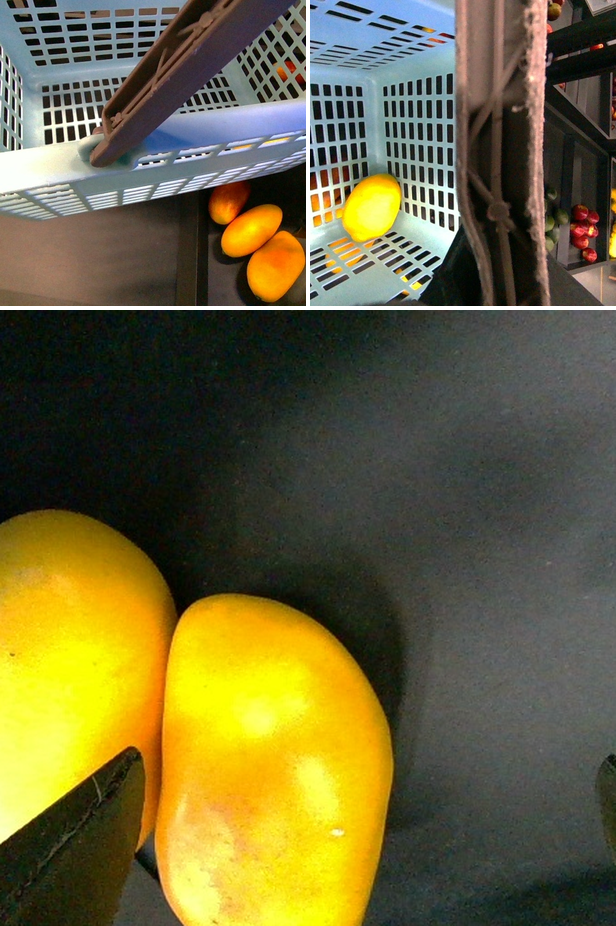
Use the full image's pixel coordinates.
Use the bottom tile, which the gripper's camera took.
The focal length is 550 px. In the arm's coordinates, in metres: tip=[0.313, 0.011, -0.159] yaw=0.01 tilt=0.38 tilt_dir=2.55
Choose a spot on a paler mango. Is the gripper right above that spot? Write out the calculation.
Paler mango: pixel (61, 669)
Where the gripper would land: (421, 665)
Error right in the image ≈ -0.073 m
Error up in the image ≈ 0.009 m
Image right, in the arm's axes = (cos(yaw), sin(yaw)) = (cos(0.01), sin(0.01)) = (1.000, 0.010)
Image up, in the arm's axes = (-sin(yaw), cos(yaw)) = (-0.010, 1.000)
Move = error right * image right + error up * image up = -0.073 * (1.000, 0.010) + 0.009 * (-0.010, 1.000) = (-0.073, 0.008) m
Goal = tip + move = (0.313, 0.011) + (-0.073, 0.008) = (0.240, 0.019) m
Length of the move = sqrt((-0.073)^2 + 0.008^2) = 0.073 m
Lined up (within 0.02 m)? 0.073 >= 0.02, so no
